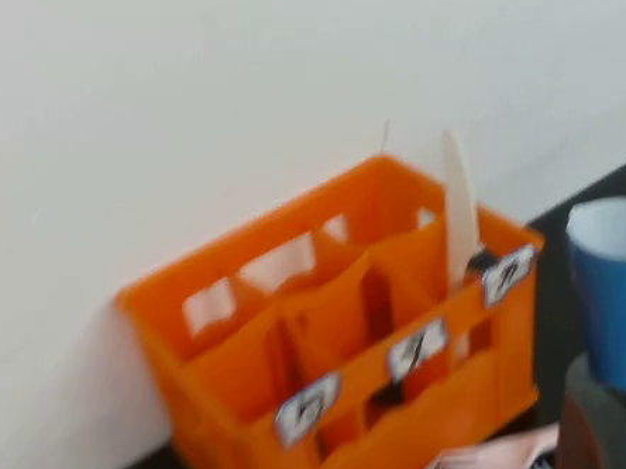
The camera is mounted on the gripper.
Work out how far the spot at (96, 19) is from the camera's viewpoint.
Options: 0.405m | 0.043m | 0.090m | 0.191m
0.405m
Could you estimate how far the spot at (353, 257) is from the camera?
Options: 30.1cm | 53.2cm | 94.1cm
53.2cm
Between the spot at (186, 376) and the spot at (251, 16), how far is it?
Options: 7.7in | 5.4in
7.7in
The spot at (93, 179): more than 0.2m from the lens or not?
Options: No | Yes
Yes
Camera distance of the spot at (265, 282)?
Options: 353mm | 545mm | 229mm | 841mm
545mm
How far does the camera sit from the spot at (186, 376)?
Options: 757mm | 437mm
437mm
